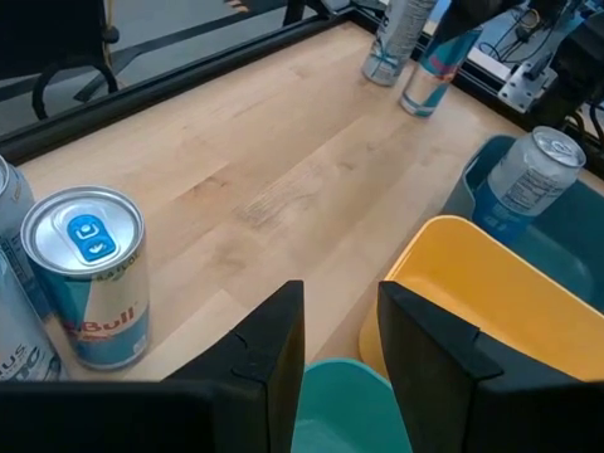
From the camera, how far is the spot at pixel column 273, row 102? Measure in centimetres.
50.6
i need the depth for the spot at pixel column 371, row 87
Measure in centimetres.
59.1
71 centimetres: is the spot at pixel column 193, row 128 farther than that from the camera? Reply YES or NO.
NO
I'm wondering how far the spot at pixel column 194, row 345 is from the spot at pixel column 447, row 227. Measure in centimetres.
22.6
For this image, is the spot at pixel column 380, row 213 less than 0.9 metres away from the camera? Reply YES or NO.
YES
